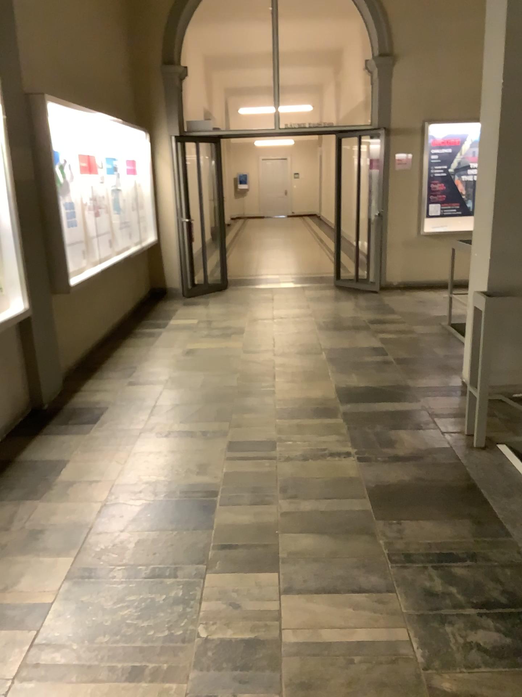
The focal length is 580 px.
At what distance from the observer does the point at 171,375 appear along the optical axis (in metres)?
4.85

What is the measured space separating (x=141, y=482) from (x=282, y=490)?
775 millimetres

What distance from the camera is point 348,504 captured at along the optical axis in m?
2.90

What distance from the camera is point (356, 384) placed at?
14.9ft

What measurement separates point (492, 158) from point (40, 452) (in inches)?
137

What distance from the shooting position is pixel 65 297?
4.62m

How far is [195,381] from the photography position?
15.5ft

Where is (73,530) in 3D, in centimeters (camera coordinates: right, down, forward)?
(-87, 89, 274)

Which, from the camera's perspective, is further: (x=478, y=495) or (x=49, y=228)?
(x=49, y=228)

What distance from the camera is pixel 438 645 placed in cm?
202

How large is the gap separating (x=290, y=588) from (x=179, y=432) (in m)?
1.65

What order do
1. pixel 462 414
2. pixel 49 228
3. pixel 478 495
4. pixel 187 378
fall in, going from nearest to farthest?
1. pixel 478 495
2. pixel 462 414
3. pixel 49 228
4. pixel 187 378

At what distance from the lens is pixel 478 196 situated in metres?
4.11

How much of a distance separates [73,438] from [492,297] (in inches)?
110

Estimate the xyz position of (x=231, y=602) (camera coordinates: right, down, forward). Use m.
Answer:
(-0.11, 1.00, 2.25)

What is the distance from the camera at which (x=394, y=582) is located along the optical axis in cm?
233

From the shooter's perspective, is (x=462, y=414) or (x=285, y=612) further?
(x=462, y=414)

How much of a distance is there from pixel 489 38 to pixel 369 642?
3579 millimetres

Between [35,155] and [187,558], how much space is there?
9.76 feet

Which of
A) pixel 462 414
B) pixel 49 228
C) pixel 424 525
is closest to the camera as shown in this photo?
pixel 424 525

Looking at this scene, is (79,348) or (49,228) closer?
(49,228)

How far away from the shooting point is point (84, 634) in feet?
6.93

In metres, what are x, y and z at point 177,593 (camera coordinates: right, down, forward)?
(-0.33, 0.99, 2.30)
